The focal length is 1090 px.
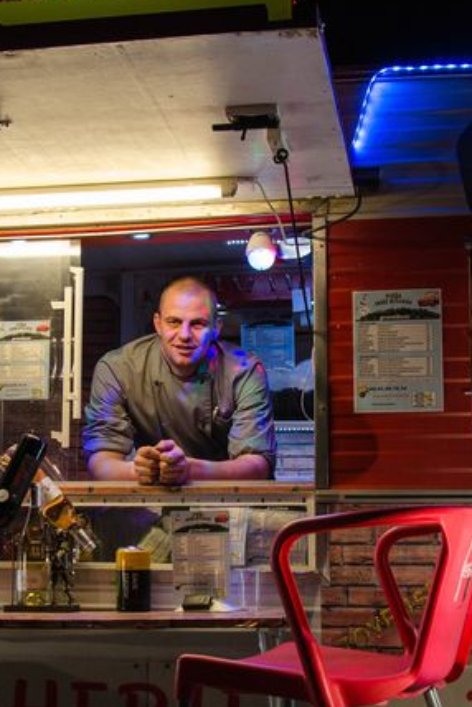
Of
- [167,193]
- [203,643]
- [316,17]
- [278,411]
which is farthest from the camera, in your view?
[278,411]

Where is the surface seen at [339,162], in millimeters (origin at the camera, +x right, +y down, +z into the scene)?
(405, -752, 4357)

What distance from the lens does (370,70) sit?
4407mm

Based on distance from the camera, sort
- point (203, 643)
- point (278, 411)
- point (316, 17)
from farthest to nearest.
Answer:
point (278, 411) > point (203, 643) > point (316, 17)

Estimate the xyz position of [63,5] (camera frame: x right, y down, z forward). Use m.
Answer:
(-0.64, -1.28, 4.07)

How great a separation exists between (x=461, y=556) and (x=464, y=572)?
65mm

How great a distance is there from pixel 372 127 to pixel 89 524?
207 cm

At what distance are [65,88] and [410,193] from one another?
5.23 feet

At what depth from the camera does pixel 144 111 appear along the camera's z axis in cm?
395

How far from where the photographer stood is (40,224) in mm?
5015

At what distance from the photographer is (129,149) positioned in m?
4.33

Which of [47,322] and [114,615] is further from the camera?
[47,322]

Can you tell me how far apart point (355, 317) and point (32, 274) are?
65.2 inches

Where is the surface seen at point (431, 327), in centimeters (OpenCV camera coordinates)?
(80, -11, 454)

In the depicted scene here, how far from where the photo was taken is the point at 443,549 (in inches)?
98.9

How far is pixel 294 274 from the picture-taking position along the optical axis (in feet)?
20.6

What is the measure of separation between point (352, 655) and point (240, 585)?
5.54 ft

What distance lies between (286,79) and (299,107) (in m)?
0.23

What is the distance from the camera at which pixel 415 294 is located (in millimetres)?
4575

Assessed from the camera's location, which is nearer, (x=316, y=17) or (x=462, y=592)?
(x=462, y=592)

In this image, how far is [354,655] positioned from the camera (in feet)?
9.54

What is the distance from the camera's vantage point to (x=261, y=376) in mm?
6020

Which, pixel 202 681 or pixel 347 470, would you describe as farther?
pixel 347 470
